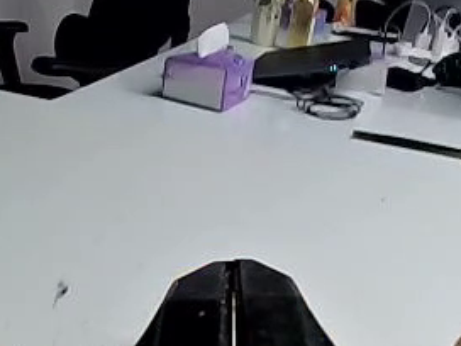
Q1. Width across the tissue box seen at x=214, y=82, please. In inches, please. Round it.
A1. Around 3 in

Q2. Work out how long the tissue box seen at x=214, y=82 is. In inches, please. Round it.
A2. Around 5 in

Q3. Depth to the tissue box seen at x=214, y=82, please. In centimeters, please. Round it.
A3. Around 68 cm

